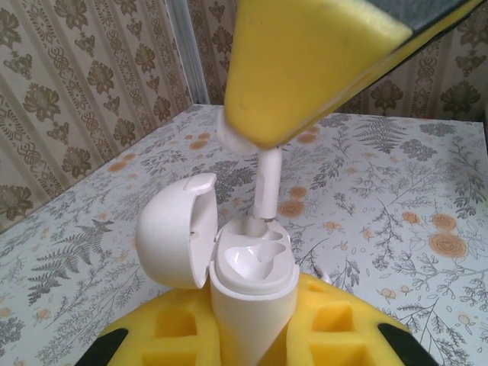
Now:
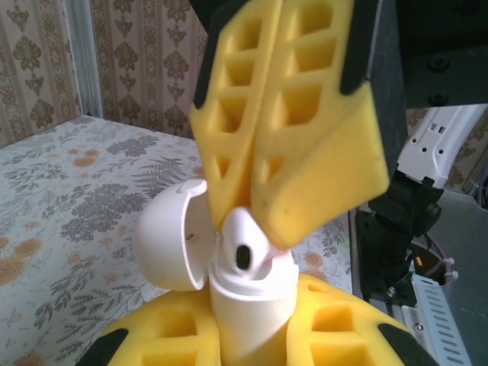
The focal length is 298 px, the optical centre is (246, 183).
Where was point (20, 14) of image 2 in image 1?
[136, 25]
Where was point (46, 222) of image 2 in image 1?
hidden
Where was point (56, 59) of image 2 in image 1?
[166, 57]
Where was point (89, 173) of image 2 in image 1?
[203, 154]
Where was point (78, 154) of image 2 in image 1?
[192, 139]
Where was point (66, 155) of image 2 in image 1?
[184, 141]
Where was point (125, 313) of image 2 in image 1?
hidden
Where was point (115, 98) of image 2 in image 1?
[218, 83]
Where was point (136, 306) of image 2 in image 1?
hidden
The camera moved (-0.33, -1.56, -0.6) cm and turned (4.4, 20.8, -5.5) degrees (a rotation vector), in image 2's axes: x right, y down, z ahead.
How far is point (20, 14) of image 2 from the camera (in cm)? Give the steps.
Match in image 1: (136, 25)
Lens distortion: small
Corrected for the turn = (136, 25) rotated by (-4.4, -20.8, 5.5) degrees = (15, 5)
Disparity in y = 5 - 14 = -9 px, too small to triangulate
Depth ≈ 61.6 cm
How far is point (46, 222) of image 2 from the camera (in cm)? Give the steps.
Match in image 1: hidden, so can't triangulate
Depth ≈ 44.2 cm
